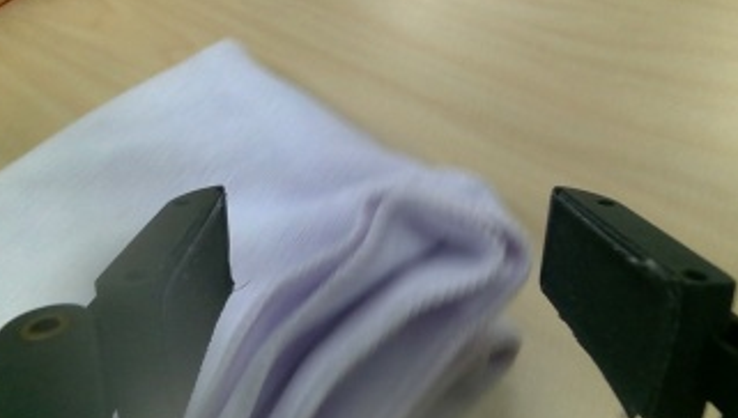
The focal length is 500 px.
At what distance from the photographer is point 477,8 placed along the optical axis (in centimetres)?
25.4

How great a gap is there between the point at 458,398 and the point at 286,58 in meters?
0.178

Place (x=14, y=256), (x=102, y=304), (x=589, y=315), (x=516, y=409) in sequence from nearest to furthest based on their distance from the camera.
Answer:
(x=102, y=304)
(x=589, y=315)
(x=516, y=409)
(x=14, y=256)

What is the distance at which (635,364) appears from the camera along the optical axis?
0.076 metres

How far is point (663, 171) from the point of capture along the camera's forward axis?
19.2cm

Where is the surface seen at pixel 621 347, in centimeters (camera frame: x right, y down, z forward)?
(3.8, 2.1, 7.9)

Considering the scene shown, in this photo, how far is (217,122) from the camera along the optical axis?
0.734ft

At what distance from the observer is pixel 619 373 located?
0.264 feet

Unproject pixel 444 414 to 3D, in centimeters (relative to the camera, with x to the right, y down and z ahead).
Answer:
(2.3, 6.3, 15.7)

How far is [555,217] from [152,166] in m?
0.177

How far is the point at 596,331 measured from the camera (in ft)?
0.281

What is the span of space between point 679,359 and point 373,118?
0.552 ft

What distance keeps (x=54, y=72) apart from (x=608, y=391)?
0.305m

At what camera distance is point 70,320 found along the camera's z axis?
63 mm

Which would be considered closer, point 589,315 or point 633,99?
point 589,315

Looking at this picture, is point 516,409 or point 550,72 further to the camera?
point 550,72

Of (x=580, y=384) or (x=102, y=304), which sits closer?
(x=102, y=304)

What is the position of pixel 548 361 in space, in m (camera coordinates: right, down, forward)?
(0.056, 0.047, 0.161)

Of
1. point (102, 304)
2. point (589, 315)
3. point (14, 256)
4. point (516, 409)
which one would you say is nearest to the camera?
point (102, 304)

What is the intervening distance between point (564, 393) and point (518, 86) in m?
0.129

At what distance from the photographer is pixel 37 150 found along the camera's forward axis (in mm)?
227

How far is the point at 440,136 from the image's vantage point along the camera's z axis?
0.698 feet
